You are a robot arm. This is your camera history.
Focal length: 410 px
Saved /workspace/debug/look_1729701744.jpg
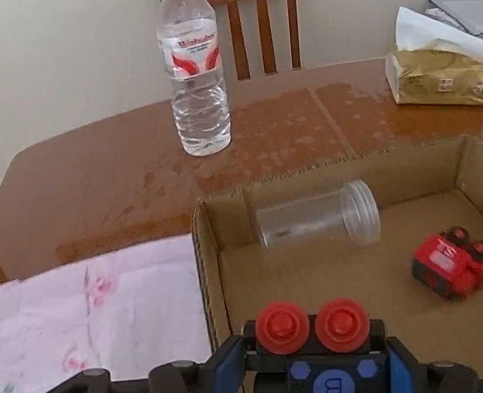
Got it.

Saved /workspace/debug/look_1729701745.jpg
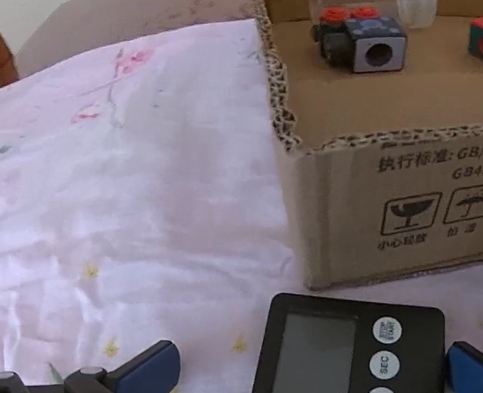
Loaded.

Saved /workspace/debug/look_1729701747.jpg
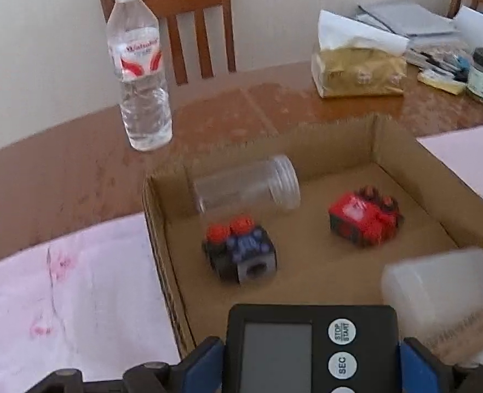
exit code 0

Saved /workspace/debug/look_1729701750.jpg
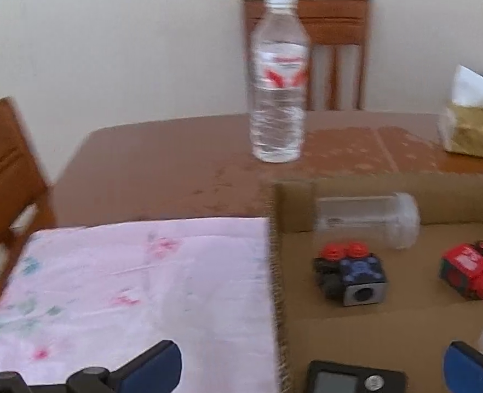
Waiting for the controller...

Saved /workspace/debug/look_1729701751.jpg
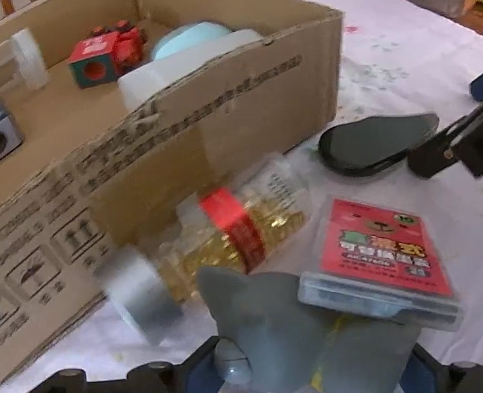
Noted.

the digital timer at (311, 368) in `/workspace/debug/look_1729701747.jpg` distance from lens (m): 0.12
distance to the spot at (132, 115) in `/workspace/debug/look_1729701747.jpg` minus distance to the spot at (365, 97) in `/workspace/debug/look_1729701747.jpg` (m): -0.09
